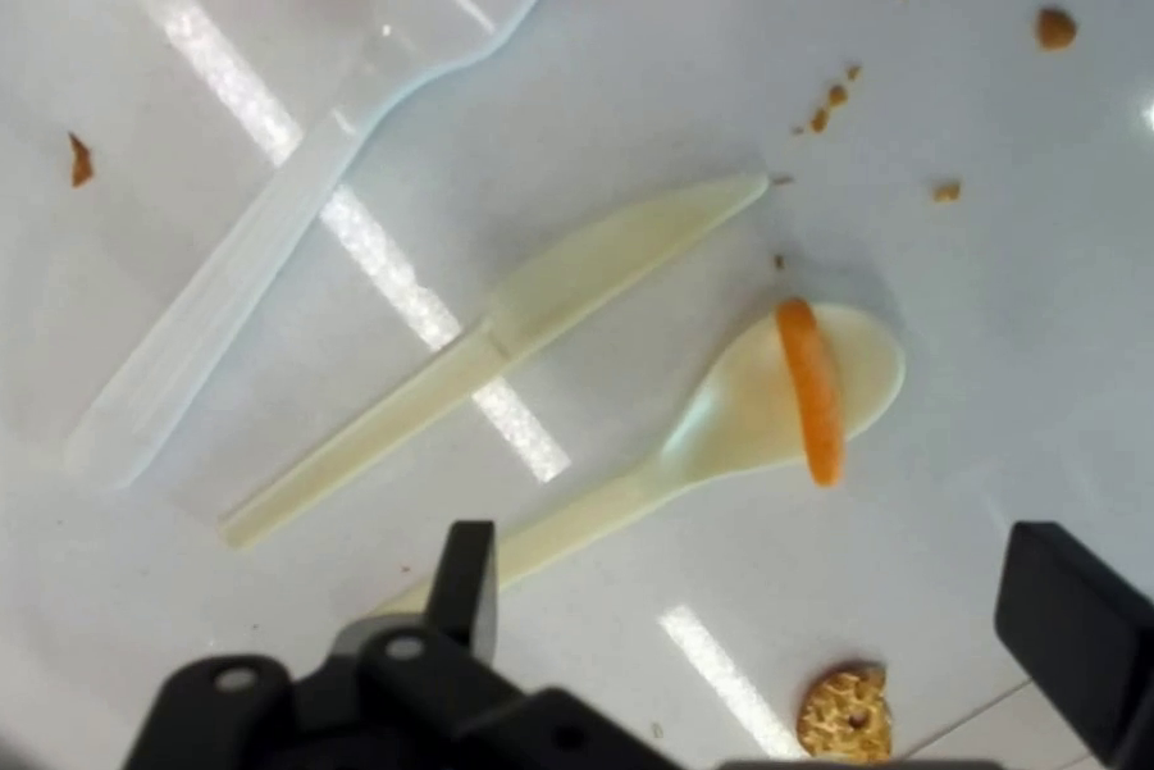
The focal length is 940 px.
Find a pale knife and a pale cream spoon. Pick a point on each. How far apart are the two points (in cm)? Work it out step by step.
Pale knife: pixel (497, 333), depth ≈ 20.3 cm
Pale cream spoon: pixel (624, 500), depth ≈ 22.3 cm
Difference in the image plane ≈ 4.7 cm
Depth difference = 22.3 - 20.3 = 2.0 cm
Total distance = sqrt(difference in the image plane^2 + depth difference^2) = sqrt(4.7^2 + 2.0^2) = 5.1 cm
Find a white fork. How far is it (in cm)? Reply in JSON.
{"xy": [228, 282], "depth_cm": 19.6}
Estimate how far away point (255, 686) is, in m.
0.10
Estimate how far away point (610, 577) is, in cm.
23.6
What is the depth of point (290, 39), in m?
0.18
